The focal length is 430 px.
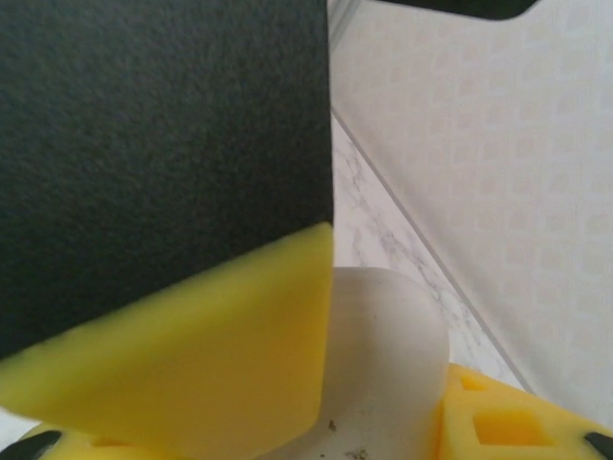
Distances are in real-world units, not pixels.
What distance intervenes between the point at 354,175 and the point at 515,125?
24.4 cm

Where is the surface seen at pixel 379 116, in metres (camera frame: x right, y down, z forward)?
(0.128, -0.200, 0.752)

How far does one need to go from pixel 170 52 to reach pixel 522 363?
25.41 inches

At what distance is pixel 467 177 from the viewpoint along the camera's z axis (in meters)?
0.62

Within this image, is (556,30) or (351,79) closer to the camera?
(556,30)

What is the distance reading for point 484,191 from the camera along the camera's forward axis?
1.971 ft

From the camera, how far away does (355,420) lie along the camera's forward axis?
0.07 metres

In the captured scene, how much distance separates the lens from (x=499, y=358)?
0.55 meters

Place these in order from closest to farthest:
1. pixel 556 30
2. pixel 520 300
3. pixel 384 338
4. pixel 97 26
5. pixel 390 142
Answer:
pixel 97 26, pixel 384 338, pixel 556 30, pixel 520 300, pixel 390 142

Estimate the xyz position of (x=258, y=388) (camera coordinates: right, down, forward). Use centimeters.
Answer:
(-0.6, 2.1, 5.8)

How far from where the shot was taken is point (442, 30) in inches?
24.80

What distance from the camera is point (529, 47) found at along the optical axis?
53.0 cm

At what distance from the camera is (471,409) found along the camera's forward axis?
0.230ft

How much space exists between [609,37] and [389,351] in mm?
556

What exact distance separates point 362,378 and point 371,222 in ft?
1.84

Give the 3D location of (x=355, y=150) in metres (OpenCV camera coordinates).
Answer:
(0.084, -0.137, 0.740)

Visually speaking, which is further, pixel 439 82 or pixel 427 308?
pixel 439 82

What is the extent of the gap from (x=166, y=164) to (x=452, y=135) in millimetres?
649

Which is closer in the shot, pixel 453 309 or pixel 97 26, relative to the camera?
pixel 97 26

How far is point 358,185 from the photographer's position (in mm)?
672

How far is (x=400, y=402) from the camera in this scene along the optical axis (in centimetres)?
7.3

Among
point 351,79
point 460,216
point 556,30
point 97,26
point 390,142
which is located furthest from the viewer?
point 351,79

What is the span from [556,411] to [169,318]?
63mm
